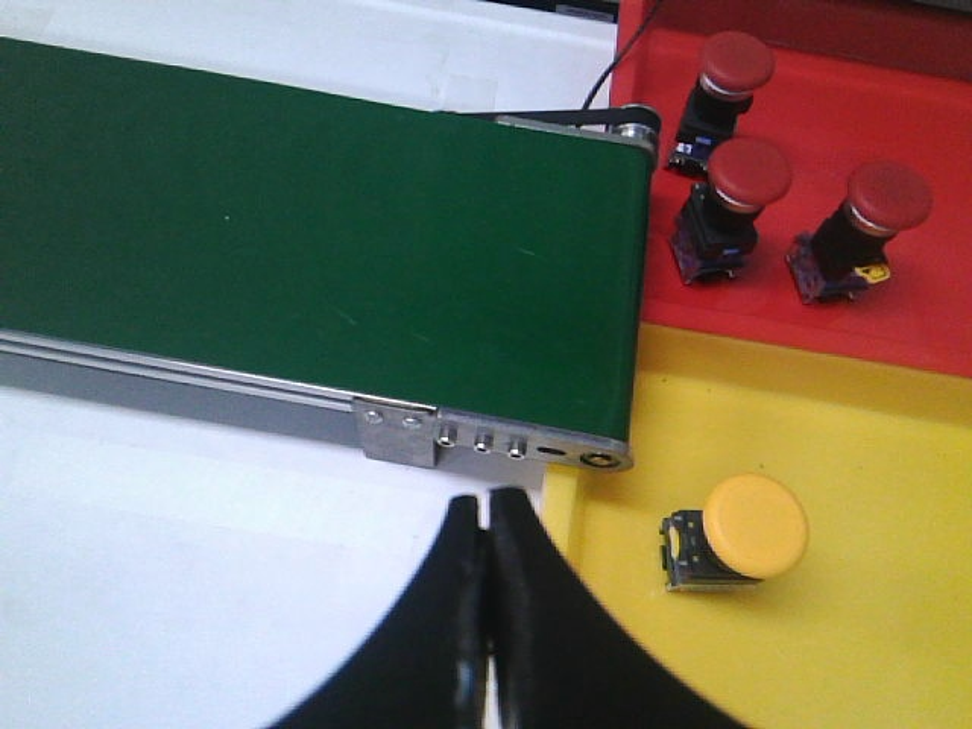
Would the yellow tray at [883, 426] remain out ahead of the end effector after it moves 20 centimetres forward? yes
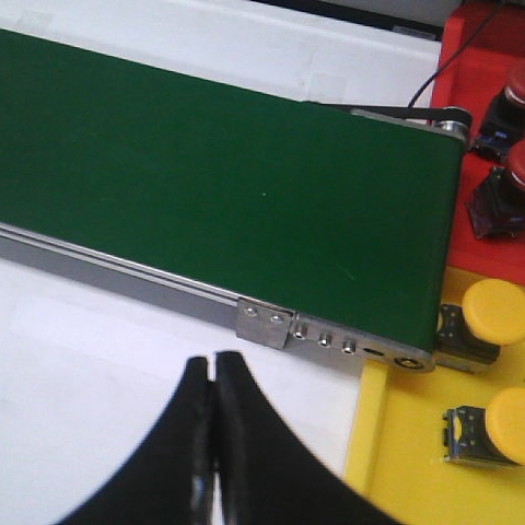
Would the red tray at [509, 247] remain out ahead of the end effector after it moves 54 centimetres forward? no
